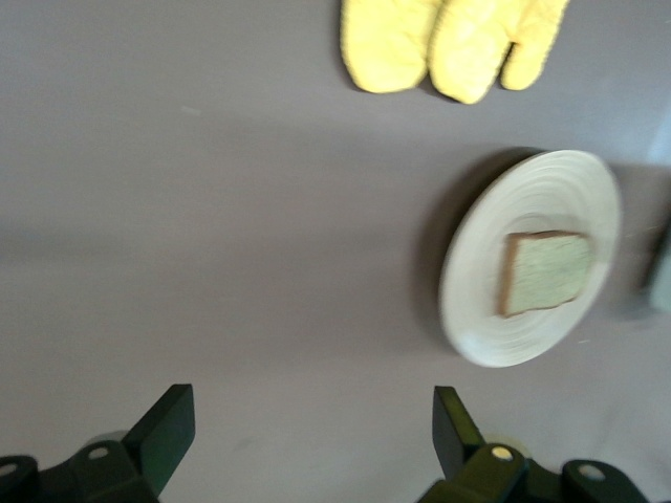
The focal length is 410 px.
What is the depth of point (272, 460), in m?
0.508
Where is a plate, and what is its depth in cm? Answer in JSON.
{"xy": [562, 189], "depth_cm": 51.7}
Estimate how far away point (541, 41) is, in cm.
42.8
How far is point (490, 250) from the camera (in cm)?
51.7
